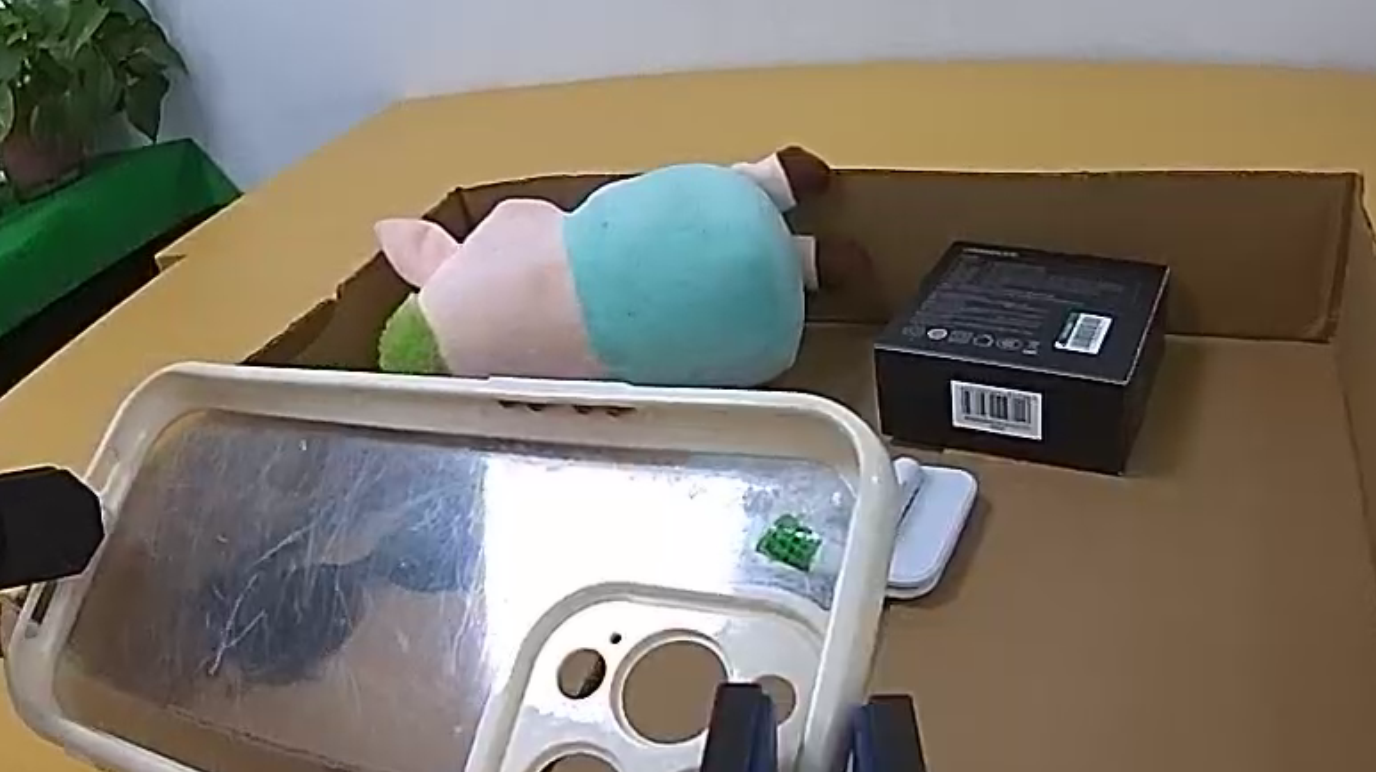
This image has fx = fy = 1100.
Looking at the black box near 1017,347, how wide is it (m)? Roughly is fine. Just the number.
0.11

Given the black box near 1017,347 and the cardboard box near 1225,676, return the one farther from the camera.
black box

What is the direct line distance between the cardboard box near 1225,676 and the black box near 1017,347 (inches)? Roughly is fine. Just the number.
6

